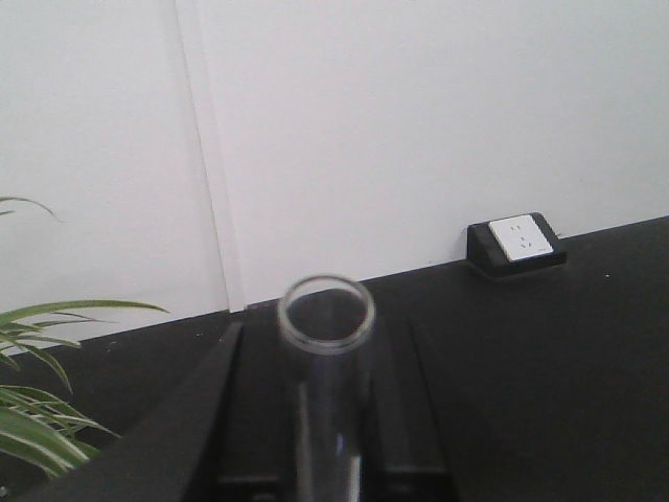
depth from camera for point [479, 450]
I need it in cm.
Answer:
7.5
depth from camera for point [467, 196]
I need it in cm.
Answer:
90.7
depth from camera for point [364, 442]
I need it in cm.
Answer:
8.7
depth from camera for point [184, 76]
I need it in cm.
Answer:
70.3
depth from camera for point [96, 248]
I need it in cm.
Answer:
74.7
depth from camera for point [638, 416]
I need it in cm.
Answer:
57.0
